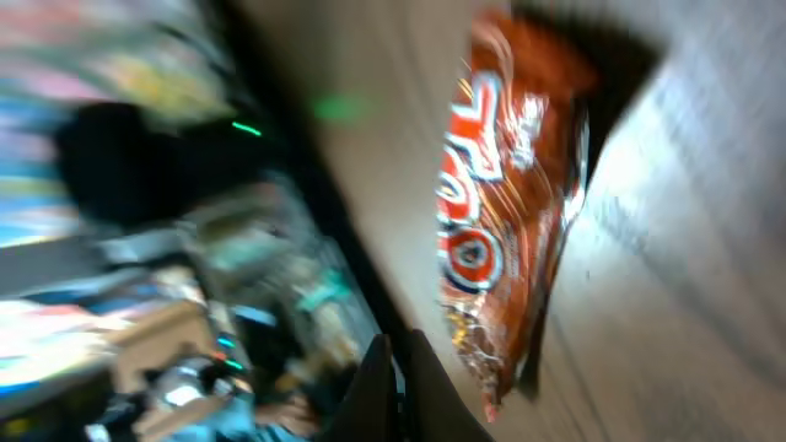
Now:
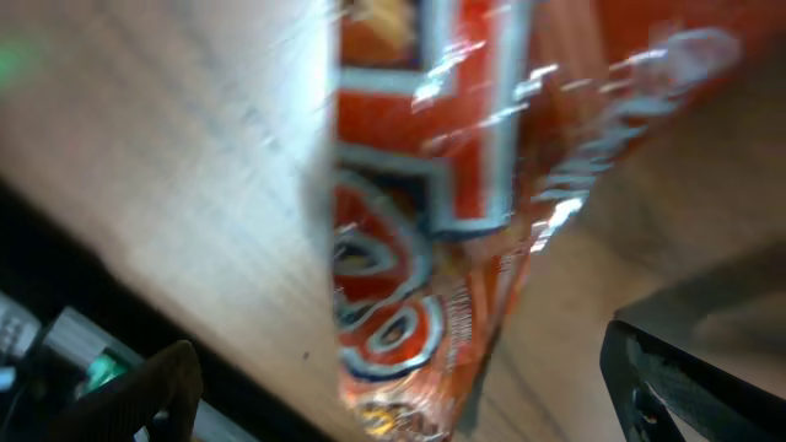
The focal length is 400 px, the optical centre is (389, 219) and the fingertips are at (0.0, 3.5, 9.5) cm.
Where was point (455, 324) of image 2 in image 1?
[510, 268]
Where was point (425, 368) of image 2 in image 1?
[489, 294]
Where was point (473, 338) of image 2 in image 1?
[522, 285]
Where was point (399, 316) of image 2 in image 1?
[475, 244]
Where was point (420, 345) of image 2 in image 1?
[487, 274]
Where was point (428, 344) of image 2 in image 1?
[492, 275]
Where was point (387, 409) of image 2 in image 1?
[462, 316]
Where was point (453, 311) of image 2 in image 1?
[509, 257]
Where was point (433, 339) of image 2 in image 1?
[496, 273]
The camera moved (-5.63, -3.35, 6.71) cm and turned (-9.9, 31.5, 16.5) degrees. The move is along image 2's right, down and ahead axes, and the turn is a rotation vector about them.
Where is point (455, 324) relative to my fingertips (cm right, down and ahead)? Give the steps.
Same point in image 1: (510, 268)
Lens distortion: small
With the camera's turn undone = (510, 268) rotated by (9.9, -31.5, -16.5) degrees = (285, 194)
Shift in x = 285 - 455 = -170 px
Pixels from centre = 285 - 389 = -104 px
Depth = (focal length · move right - pixels from centre · move ahead) / shift = (400 · (-5.63) - (-104) · 6.71) / (-170) = (-2252 - (-697.84)) / (-170) = -1554.16 / (-170) = 9.1 cm
Right of the camera = (x - centre x) · depth / focal length = (455 - 389) · 9.1 / 400 = 1.5 cm
Down from the camera = (y - centre y) · depth / focal length = (324 - 219) · 9.1 / 400 = 2.4 cm
Offset = (right, down, depth) - fingertips = (1.5, 2.4, 9.1) - (0.0, 3.5, 9.5) = (1.5, -1.1, -0.4) cm
Between the fingers? maybe
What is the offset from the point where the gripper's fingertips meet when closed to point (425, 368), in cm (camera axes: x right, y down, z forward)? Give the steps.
Same point in image 1: (489, 294)
Lens distortion: small
With the camera's turn undone = (489, 294) rotated by (9.9, -31.5, -16.5) degrees = (273, 225)
Shift in x = 273 - 425 = -152 px
Pixels from centre = 273 - 389 = -116 px
Depth = (focal length · move right - pixels from centre · move ahead) / shift = (400 · (-5.63) - (-116) · 6.71) / (-152) = (-2252 - (-778.36)) / (-152) = -1473.64 / (-152) = 9.7 cm
Right of the camera = (x - centre x) · depth / focal length = (425 - 389) · 9.7 / 400 = 0.9 cm
Down from the camera = (y - centre y) · depth / focal length = (368 - 219) · 9.7 / 400 = 3.6 cm
Offset = (right, down, depth) - fingertips = (0.9, 3.6, 9.7) - (0.0, 3.5, 9.5) = (0.9, 0.1, 0.2) cm
Between the fingers? yes
